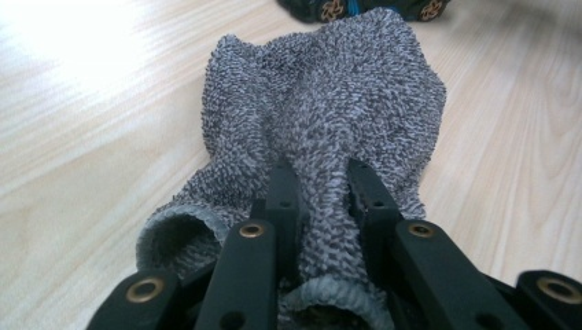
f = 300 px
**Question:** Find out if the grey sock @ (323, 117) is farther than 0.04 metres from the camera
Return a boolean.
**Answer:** True

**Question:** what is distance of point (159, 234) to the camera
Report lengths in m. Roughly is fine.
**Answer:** 0.09 metres.

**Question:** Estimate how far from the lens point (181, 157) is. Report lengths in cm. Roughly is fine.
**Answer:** 14 centimetres.

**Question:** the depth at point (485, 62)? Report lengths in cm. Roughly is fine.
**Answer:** 23 centimetres.

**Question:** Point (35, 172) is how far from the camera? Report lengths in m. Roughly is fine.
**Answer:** 0.13 metres.

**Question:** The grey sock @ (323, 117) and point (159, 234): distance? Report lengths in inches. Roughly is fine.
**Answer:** 2 inches.

